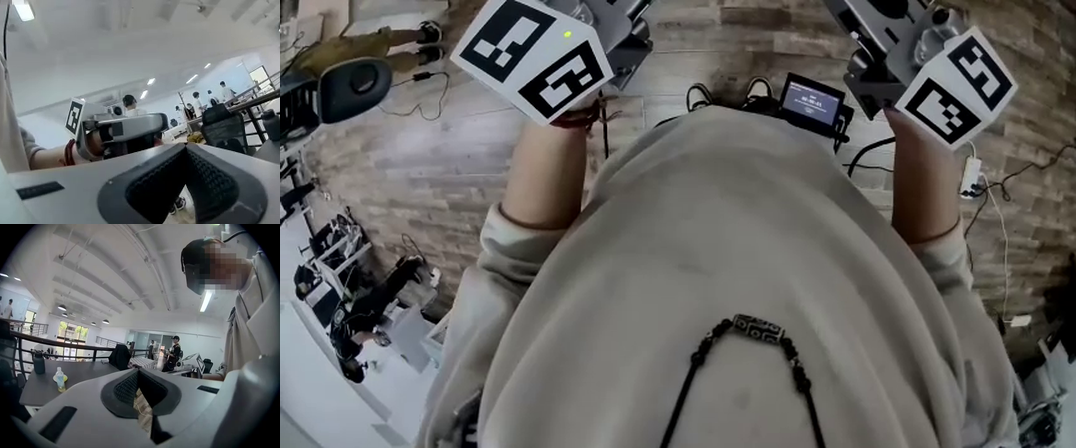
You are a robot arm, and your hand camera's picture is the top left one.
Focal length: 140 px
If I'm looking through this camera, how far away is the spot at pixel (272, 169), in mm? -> 53 millimetres.
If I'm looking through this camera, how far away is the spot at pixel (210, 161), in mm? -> 82 millimetres.
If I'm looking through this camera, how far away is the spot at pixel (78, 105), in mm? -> 252 millimetres.
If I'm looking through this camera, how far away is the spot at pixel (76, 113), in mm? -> 251 millimetres.
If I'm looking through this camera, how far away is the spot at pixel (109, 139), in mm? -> 220 millimetres.
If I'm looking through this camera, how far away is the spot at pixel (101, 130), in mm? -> 226 millimetres.
